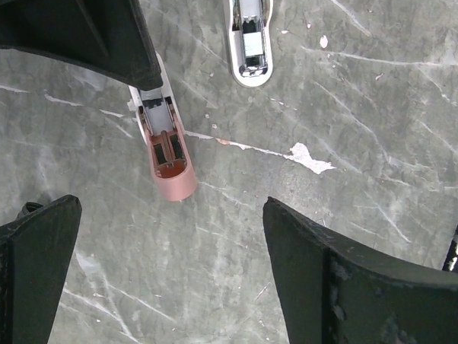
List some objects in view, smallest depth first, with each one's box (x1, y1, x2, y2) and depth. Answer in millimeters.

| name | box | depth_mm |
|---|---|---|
| black plastic part | [170, 135, 185, 159] | 218 |
| pink stapler | [129, 54, 198, 202] | 220 |

